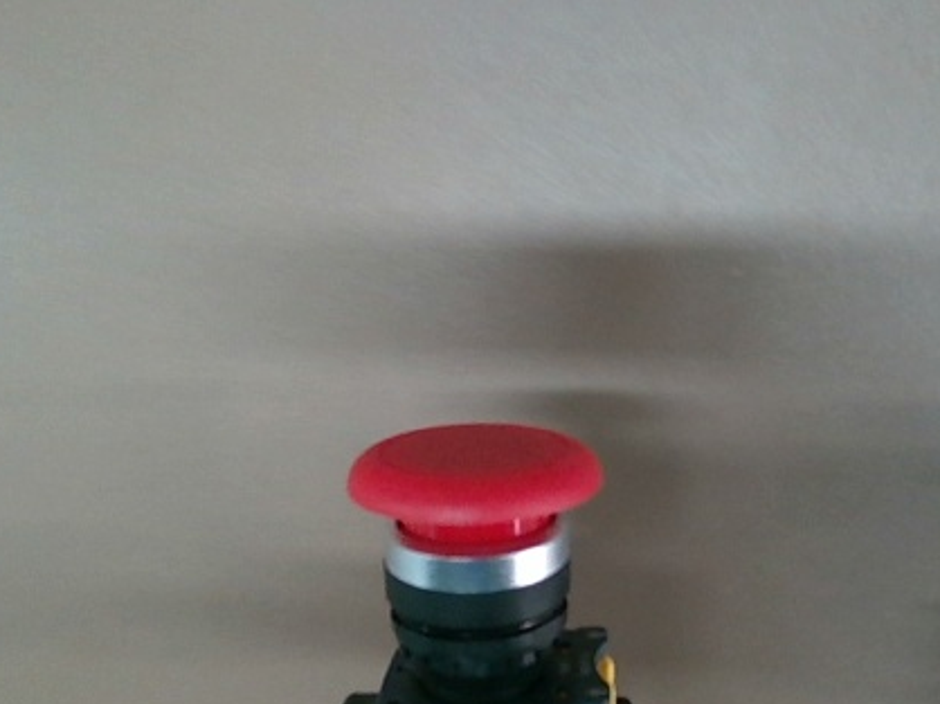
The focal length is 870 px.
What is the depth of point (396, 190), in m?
0.215
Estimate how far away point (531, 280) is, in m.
0.216
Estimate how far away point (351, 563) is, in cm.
23.7
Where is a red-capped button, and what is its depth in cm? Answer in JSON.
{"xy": [482, 486], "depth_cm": 12.5}
